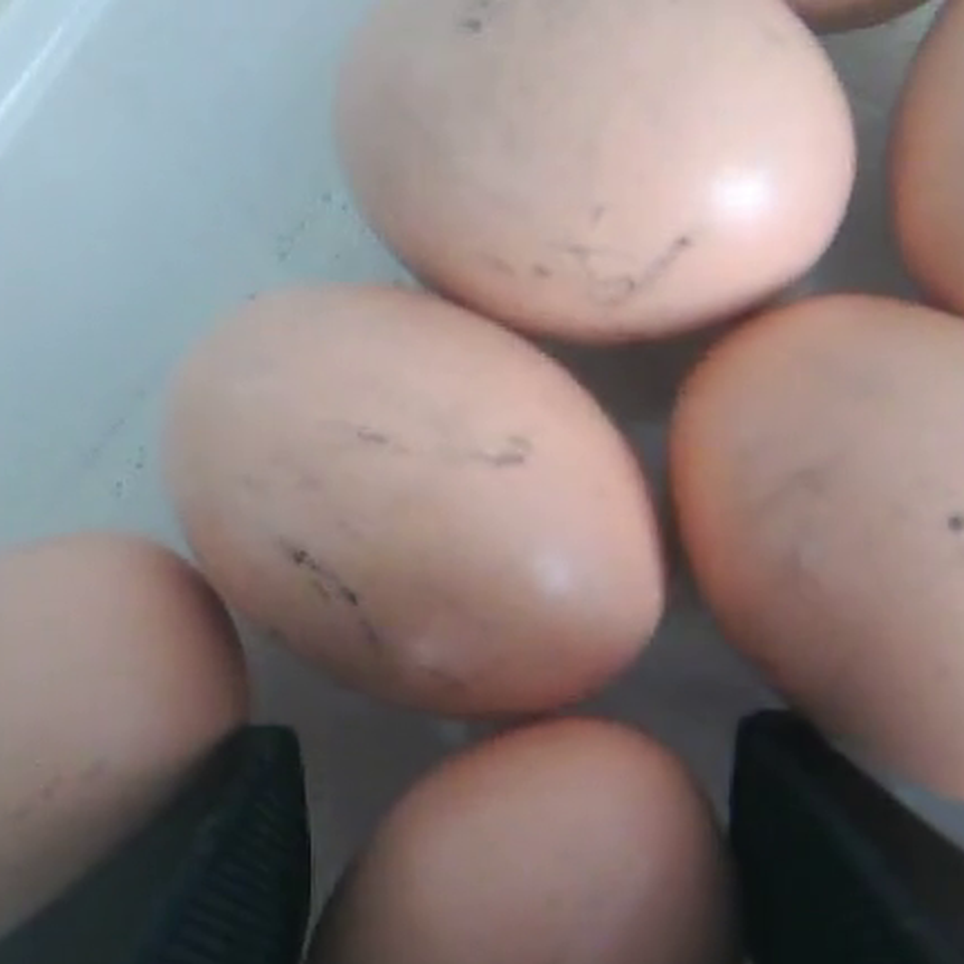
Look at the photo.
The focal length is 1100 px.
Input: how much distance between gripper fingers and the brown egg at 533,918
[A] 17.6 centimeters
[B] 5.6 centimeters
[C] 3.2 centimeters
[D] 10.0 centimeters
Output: C
